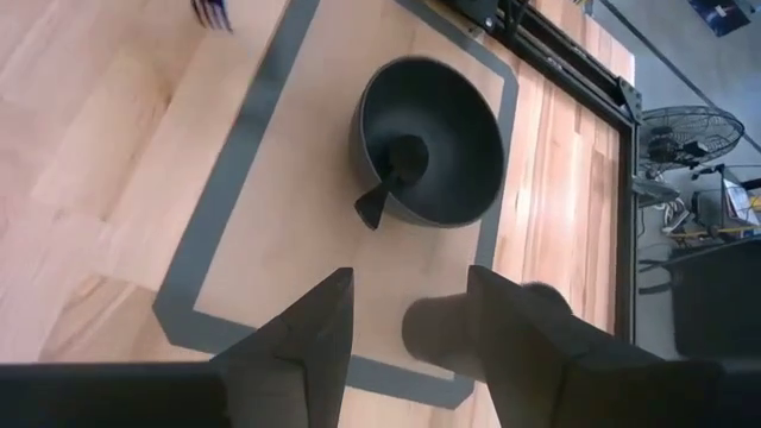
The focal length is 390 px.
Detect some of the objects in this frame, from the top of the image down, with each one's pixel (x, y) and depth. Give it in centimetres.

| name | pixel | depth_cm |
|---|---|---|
| black metal rail | [517, 25] | 49.9 |
| black bowl | [427, 99] | 36.9 |
| black fan | [690, 136] | 165.4 |
| black spoon | [408, 155] | 37.4 |

